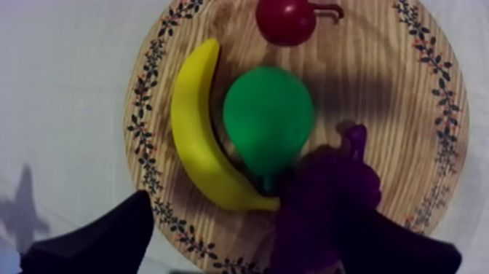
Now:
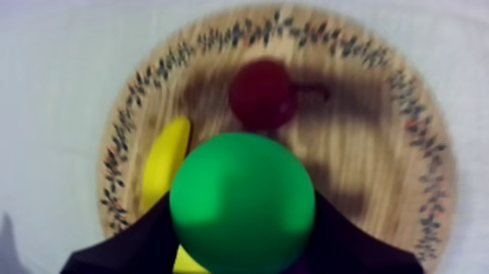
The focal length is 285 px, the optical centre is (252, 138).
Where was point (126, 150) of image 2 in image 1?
[156, 75]
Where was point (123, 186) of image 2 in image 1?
[151, 109]
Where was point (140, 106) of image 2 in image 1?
[171, 36]
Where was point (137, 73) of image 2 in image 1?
[171, 10]
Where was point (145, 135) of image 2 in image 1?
[175, 60]
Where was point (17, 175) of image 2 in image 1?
[41, 123]
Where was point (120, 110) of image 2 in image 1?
[153, 42]
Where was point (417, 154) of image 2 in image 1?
[427, 70]
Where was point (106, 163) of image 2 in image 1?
[136, 90]
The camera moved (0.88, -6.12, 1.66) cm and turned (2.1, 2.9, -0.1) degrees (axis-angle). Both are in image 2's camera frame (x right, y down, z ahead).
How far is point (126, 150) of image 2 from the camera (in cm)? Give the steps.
Match in image 1: (156, 75)
Lens distortion: too large to triangulate
Depth ~ 23.5 cm
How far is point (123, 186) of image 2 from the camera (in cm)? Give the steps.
Match in image 1: (151, 109)
Lens distortion: too large to triangulate
Depth ~ 23.6 cm
